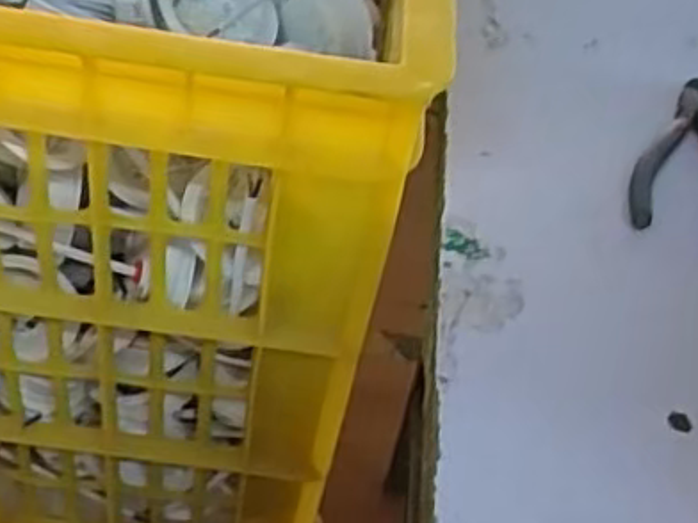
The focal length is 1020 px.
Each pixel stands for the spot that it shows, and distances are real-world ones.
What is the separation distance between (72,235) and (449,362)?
23.2 centimetres

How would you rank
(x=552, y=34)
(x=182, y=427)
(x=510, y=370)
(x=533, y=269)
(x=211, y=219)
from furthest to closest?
(x=182, y=427), (x=552, y=34), (x=211, y=219), (x=533, y=269), (x=510, y=370)

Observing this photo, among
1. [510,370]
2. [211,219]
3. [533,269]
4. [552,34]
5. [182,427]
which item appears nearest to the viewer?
[510,370]

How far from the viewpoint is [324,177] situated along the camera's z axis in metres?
0.438

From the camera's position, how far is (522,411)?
0.377 meters

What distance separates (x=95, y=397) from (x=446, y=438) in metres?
0.324

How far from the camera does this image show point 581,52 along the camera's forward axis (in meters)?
0.557

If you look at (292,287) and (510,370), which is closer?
(510,370)

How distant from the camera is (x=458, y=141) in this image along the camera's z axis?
488mm

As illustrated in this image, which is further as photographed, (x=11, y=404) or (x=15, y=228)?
(x=11, y=404)

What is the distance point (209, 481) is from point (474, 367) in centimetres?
31.6

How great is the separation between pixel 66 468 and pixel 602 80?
0.417 m

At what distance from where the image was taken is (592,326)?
16.32 inches

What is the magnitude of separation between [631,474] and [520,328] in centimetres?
7.1

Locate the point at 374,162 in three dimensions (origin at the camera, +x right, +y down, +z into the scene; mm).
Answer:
(11, -42, 431)

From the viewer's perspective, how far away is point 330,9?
0.588 m

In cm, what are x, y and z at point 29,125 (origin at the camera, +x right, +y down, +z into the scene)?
(-13.5, -5.8, 42.7)

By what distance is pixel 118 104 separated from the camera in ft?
1.421

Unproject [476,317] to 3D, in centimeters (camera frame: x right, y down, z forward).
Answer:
(5.0, 2.2, 40.7)

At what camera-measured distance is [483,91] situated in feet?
1.708

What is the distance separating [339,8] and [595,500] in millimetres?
338

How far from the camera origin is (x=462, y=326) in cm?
40.1
